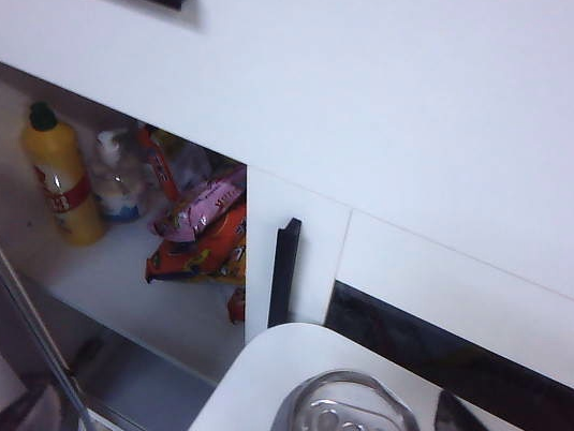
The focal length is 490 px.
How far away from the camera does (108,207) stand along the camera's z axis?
0.73 metres

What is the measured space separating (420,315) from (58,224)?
570 millimetres

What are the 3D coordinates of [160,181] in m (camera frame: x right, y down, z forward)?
(-0.195, -0.052, 0.751)

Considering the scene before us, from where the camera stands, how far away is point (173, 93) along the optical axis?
0.28 metres

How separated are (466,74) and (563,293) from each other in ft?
0.41

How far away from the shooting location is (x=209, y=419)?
0.30 metres

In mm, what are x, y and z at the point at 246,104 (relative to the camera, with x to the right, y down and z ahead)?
(-21, -58, 255)

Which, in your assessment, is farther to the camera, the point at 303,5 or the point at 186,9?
the point at 186,9

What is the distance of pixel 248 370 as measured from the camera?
12.70 inches

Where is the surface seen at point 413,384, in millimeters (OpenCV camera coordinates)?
(84, 112, 325)

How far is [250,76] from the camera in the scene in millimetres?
241

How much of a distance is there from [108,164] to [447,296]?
1.824ft

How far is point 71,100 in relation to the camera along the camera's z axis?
2.102ft

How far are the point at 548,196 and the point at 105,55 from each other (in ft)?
0.80

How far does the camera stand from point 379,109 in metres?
0.22

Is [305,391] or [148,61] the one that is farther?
[148,61]

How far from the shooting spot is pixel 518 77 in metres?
0.18

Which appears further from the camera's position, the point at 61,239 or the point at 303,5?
the point at 61,239

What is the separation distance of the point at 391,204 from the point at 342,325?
131mm

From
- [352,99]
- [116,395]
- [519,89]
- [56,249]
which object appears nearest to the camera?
[519,89]

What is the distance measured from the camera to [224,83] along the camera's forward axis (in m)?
0.25

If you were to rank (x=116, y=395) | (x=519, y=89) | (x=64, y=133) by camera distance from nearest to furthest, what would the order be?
(x=519, y=89) → (x=64, y=133) → (x=116, y=395)

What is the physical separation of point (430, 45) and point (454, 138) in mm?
43
